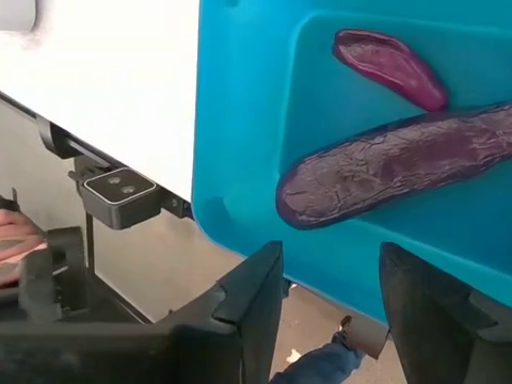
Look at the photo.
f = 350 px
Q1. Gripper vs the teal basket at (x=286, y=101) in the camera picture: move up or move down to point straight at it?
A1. up

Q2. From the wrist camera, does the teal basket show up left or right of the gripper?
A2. left

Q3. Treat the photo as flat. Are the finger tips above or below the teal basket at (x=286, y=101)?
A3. below

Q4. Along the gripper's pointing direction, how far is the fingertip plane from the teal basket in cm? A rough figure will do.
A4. 12

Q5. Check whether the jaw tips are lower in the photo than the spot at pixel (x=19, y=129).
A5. yes

